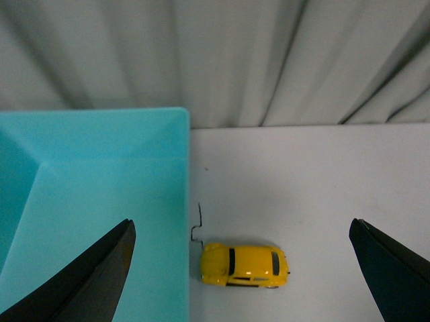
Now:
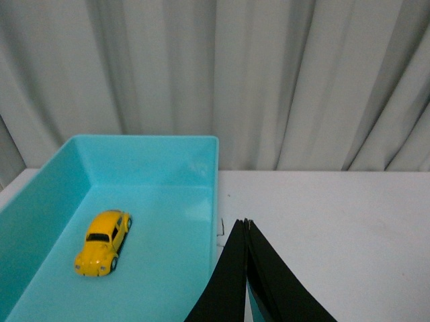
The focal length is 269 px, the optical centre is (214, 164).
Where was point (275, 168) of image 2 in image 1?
[261, 124]
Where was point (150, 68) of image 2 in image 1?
[74, 12]
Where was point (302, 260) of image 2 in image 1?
[285, 253]
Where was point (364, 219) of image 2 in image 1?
[356, 193]
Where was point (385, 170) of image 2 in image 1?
[387, 122]
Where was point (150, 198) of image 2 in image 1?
[113, 177]
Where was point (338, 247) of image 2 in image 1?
[325, 232]
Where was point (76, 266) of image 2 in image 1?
hidden
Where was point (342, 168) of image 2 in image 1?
[339, 122]
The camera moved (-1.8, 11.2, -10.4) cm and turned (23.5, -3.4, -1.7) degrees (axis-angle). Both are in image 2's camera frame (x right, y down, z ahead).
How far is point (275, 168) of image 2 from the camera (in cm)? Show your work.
In image 1: (261, 124)
Lens distortion: small
Without the rotation = (261, 124) rotated by (-23.5, 3.4, 1.7) degrees = (279, 238)
Shift in y = 238 - 168 = 70 px
Pixels from centre = 238 - 164 = 74 px
Depth = (focal length * move down - pixels from centre * move ahead) / shift = (269 * 11.2 - 74 * (-10.4)) / 70 = (3012.8 - (-769.6)) / 70 = 3782.4 / 70 = 54.0 cm
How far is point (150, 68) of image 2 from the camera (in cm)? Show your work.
In image 1: (74, 12)
Lens distortion: small
Without the rotation = (74, 12) rotated by (-23.5, 3.4, 1.7) degrees = (112, 135)
Shift in y = 135 - 68 = 67 px
Pixels from centre = 135 - 164 = -29 px
Depth = (focal length * move down - pixels from centre * move ahead) / shift = (269 * 11.2 - (-29) * (-10.4)) / 67 = (3012.8 - 301.6) / 67 = 2711.2 / 67 = 40.5 cm
